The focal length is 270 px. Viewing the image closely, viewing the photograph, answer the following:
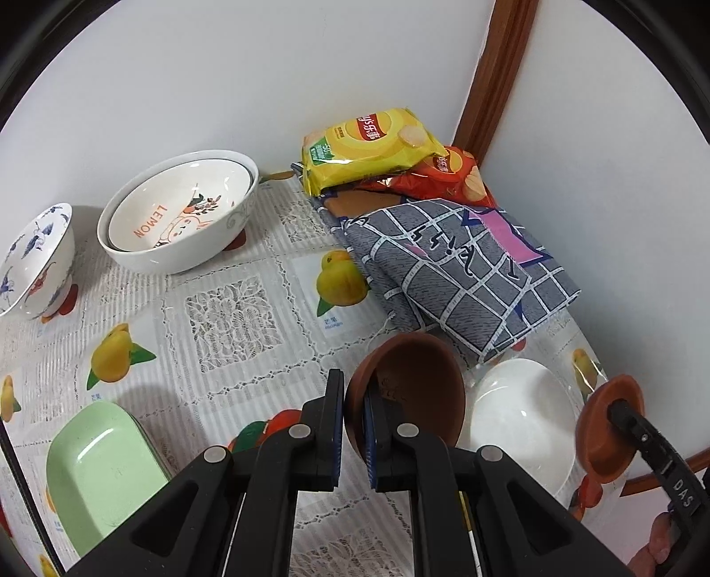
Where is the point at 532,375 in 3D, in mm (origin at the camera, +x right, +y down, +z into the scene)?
(152, 55, 187)

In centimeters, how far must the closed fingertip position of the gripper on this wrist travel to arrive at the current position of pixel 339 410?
3.9

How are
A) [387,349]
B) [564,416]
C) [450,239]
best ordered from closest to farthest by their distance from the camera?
[387,349]
[564,416]
[450,239]

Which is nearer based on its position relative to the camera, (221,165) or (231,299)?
(231,299)

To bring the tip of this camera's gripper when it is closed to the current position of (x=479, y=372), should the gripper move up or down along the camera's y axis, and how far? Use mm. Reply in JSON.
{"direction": "down", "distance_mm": 26}

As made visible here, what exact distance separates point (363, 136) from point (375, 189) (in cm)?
7.9

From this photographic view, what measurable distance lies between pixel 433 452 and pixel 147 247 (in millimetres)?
337

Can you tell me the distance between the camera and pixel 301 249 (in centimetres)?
29.2

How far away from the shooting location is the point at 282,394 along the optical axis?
205 mm

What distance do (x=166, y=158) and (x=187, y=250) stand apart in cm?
19.8

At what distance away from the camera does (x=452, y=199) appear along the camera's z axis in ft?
1.117

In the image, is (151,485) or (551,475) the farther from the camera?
(551,475)

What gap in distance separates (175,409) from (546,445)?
0.351 metres

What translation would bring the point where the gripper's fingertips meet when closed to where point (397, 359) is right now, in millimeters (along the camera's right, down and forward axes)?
(24, -10, 4)

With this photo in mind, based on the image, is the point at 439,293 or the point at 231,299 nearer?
the point at 439,293

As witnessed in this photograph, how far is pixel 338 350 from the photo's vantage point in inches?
9.13

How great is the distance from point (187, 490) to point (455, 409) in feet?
0.396

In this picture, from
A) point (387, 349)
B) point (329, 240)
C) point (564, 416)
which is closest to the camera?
point (387, 349)

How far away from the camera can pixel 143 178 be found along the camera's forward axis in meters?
0.248

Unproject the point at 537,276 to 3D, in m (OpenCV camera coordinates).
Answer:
(0.237, -0.042, 0.287)

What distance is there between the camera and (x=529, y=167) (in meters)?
0.388

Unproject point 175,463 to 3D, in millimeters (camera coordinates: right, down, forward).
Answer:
(-137, 120, 156)

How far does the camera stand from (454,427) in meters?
0.119

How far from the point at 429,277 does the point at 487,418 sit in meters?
0.140

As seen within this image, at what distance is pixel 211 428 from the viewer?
17.9 cm

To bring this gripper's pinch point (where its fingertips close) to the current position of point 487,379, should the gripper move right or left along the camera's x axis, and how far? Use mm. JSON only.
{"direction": "right", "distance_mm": 97}

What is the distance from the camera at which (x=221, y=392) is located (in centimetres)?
19.6
